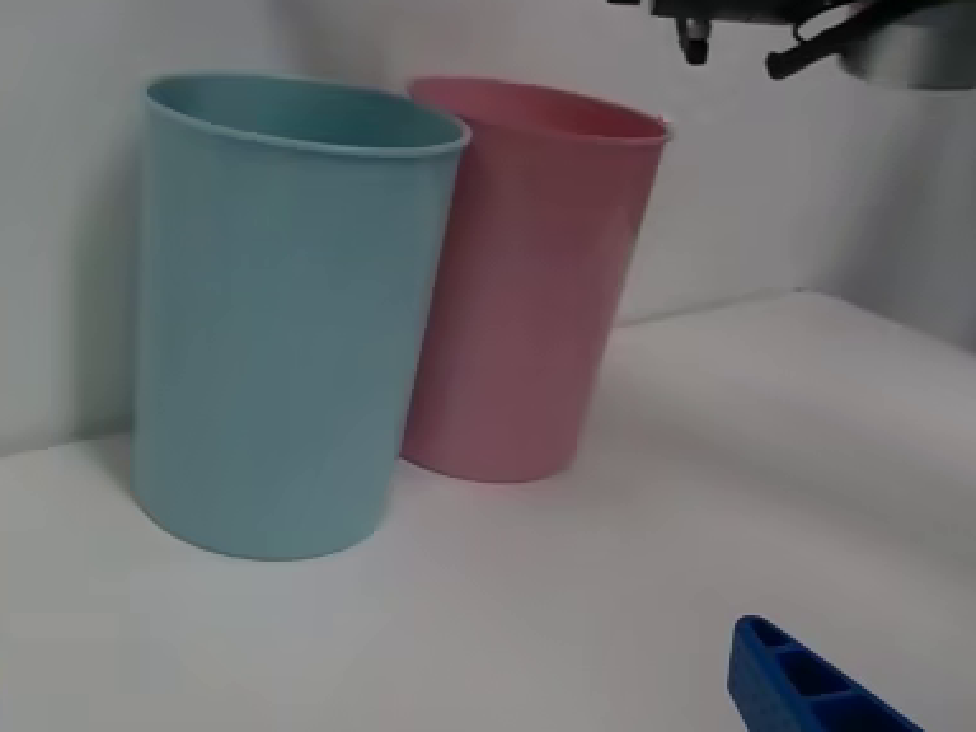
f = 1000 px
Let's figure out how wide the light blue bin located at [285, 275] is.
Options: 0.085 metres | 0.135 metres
0.135 metres
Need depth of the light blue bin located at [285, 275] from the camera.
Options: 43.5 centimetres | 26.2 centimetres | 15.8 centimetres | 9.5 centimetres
43.5 centimetres
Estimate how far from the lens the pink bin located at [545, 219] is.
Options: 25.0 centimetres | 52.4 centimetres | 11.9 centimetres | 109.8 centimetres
52.4 centimetres
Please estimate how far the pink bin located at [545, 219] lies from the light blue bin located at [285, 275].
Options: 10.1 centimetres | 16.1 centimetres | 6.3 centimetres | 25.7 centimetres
16.1 centimetres
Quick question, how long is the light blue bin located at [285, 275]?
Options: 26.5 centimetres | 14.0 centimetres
26.5 centimetres
